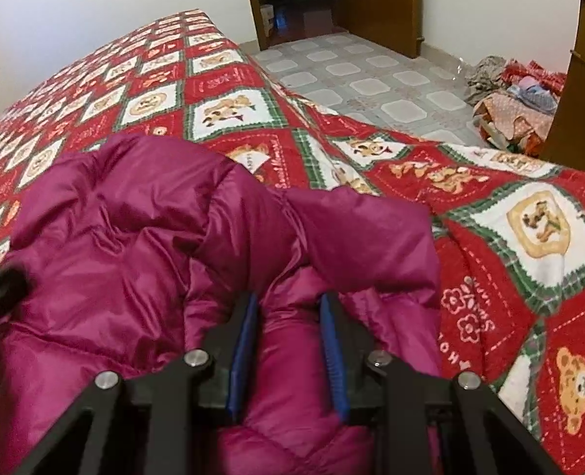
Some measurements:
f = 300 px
Report the depth difference of the surface at (303, 174) with respect to the surface at (197, 385). (Unit: cm) A rough figure will do. Spell it out. Answer: Thirteen centimetres.
Report the depth difference of the surface at (373, 48) with respect to the surface at (478, 103). (Unit: cm) A rough figure will do. Spell it out. Answer: Seventy-eight centimetres.
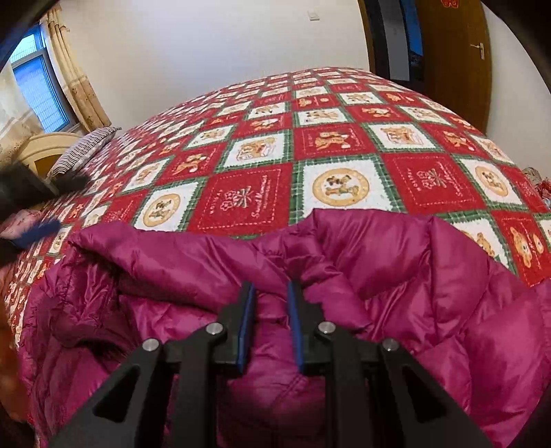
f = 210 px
Report the depth difference of the surface at (436, 188) with respect to the surface at (288, 409). (Unit: cm) A rough figure will do. Spell it out. Answer: Seven centimetres.
Report the depth difference of the surface at (251, 89) with respect to the surface at (118, 292). (Unit: cm) A rough figure will do. Spell it out. Answer: Forty-eight centimetres.
